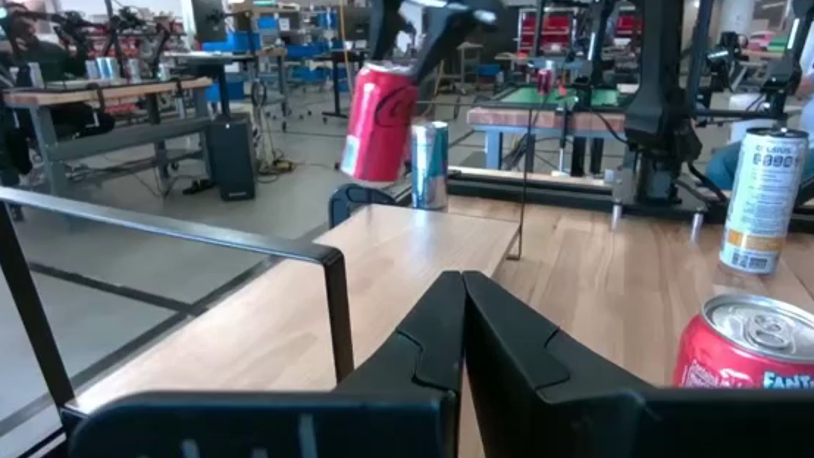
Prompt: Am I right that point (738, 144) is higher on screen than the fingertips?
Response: yes

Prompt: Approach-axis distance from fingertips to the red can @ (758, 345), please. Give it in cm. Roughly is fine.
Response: about 8 centimeters

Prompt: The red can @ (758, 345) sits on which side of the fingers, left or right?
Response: right

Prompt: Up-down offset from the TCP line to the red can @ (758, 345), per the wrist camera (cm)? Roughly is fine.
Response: down by 7 centimeters

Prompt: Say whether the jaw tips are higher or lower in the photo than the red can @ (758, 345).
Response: higher

